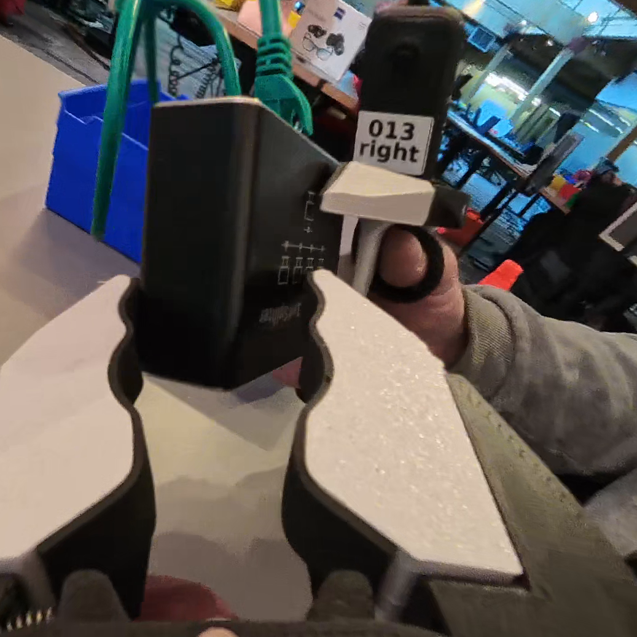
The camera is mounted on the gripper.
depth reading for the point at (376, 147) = 0.29 meters
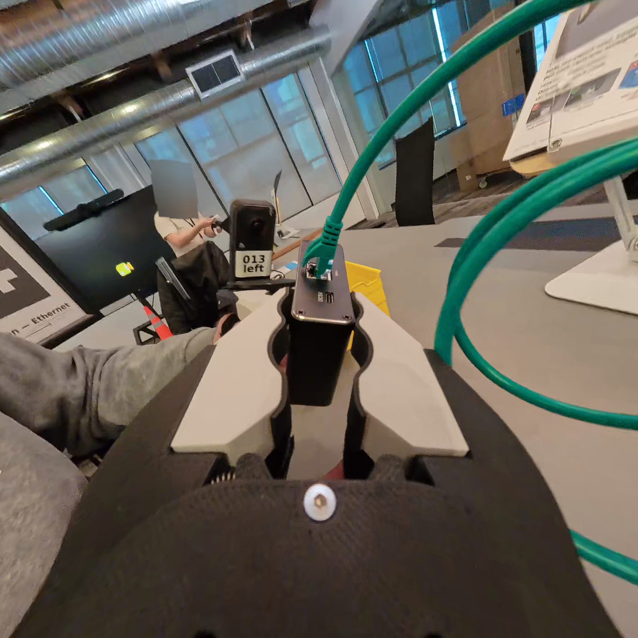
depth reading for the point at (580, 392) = 0.24 meters
